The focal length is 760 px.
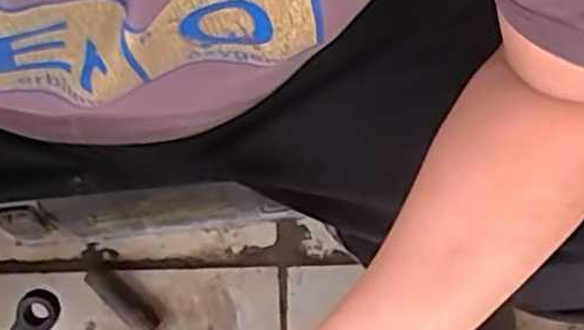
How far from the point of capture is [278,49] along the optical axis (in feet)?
1.14

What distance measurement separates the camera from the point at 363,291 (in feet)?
1.38

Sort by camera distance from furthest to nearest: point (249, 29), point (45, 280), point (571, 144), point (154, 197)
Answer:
1. point (45, 280)
2. point (154, 197)
3. point (571, 144)
4. point (249, 29)

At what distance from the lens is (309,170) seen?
56.7 cm

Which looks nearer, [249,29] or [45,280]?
[249,29]

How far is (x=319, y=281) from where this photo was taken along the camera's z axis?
3.002 feet

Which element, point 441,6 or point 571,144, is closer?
point 571,144

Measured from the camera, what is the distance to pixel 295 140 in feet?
1.88

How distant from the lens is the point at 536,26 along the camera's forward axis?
1.059 feet

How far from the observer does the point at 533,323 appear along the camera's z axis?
914 millimetres

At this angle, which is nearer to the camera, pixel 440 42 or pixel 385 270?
pixel 385 270

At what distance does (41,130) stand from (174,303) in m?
0.44

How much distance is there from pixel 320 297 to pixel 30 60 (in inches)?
24.51

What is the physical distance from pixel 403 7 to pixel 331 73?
7.6 cm

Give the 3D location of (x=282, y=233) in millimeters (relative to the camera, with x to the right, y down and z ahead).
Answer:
(-11, 83, 925)

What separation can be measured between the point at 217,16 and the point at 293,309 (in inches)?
24.56

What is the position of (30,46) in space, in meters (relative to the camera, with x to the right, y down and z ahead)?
(-0.114, -0.051, 0.332)

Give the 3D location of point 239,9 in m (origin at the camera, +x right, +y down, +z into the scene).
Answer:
(-0.022, -0.066, 0.322)

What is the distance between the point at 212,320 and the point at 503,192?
1.874ft

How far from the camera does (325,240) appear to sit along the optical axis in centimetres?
92.6

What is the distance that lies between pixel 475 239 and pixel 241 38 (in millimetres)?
163

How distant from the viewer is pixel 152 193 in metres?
0.74

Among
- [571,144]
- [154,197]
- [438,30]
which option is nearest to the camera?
[571,144]
